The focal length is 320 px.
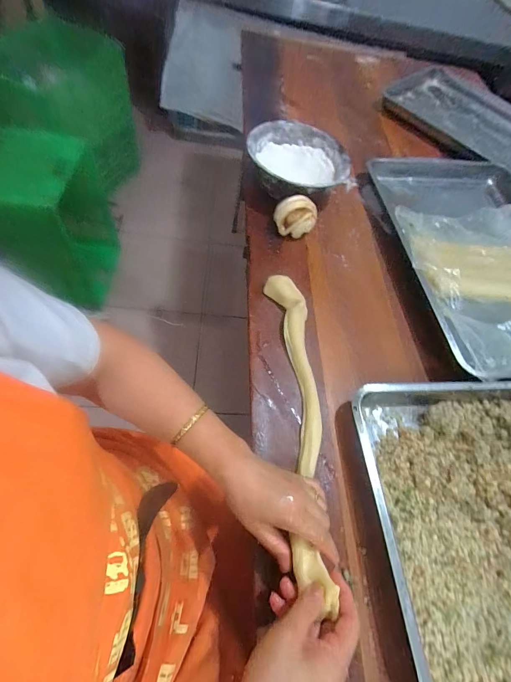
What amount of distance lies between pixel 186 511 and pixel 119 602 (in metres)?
0.20

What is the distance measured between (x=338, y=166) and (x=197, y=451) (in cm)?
74.4

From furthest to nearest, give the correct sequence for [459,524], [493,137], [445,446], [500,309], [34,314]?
1. [493,137]
2. [500,309]
3. [445,446]
4. [459,524]
5. [34,314]

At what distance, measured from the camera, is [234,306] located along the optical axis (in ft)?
4.75

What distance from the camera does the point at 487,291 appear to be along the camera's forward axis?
25.92 inches

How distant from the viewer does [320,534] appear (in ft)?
1.16

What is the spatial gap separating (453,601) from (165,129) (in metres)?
2.45

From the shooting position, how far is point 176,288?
4.835ft

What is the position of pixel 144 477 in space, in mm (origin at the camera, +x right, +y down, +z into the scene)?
(-146, 179, 424)

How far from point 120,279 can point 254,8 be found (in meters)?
1.50

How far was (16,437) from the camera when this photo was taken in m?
0.18

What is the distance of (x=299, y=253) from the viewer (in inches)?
26.60

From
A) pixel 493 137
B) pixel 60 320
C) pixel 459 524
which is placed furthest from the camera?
pixel 493 137

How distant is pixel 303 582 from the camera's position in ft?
1.09

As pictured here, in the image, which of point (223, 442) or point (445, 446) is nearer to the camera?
point (223, 442)

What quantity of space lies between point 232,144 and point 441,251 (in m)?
1.71

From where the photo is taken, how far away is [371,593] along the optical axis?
38.4 centimetres

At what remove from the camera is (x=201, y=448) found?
36.5cm

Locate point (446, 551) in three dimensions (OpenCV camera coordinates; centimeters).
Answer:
(24.3, 26.7, 41.1)

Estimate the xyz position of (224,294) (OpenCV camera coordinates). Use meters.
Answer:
(-0.140, -0.212, 1.470)

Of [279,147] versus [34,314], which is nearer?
[34,314]

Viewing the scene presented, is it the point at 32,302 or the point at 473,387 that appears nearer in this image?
the point at 32,302

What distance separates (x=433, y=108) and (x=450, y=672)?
154.6 cm
